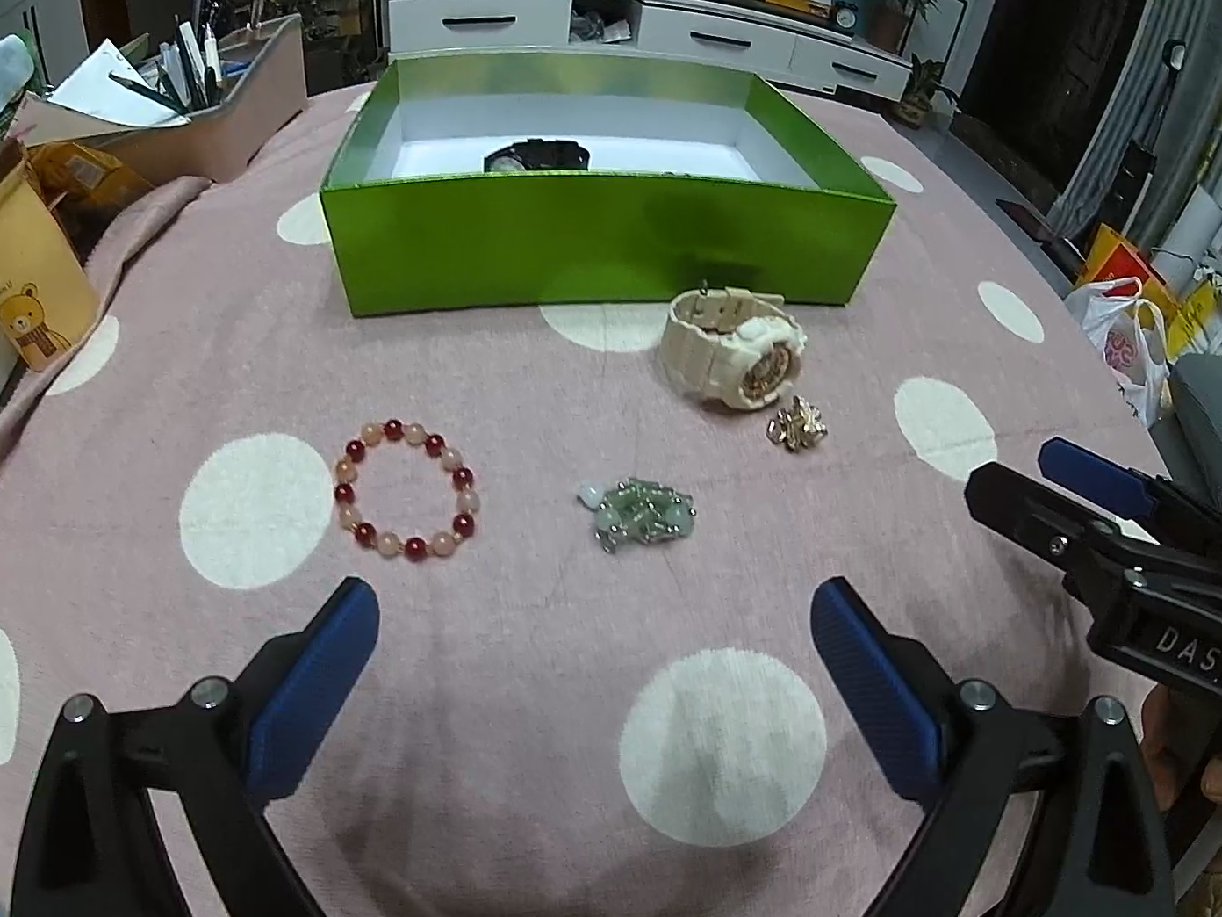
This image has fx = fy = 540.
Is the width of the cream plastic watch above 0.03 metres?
Yes
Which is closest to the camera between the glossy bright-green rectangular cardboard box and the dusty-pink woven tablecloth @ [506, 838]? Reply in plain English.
Between the glossy bright-green rectangular cardboard box and the dusty-pink woven tablecloth, the lens is nearest to the dusty-pink woven tablecloth.
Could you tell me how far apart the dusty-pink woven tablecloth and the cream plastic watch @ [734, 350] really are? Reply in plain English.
Measured point to point, the dusty-pink woven tablecloth and the cream plastic watch are 0.191 metres apart.
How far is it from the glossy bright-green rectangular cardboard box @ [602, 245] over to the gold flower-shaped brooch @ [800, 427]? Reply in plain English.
The glossy bright-green rectangular cardboard box and the gold flower-shaped brooch sit about 0.118 metres from each other.
